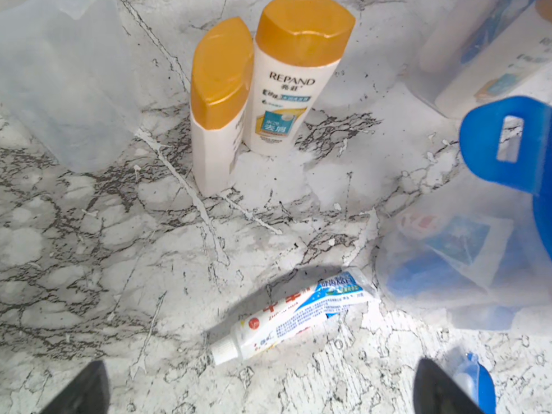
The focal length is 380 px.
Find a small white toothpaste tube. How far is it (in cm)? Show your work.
Location: (306, 308)
Endpoints: (212, 354), (359, 284)
Size in the image = √((359 - 212)² + (354 - 284)²) = 163 px
Actual size ≈ 9.2 cm
Distance = focal length · actual size / size in the image = 380 · 9.2 / 163 = 21.4 cm
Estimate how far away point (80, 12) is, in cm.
13.1
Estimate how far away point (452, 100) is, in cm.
27.2
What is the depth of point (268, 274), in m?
0.233
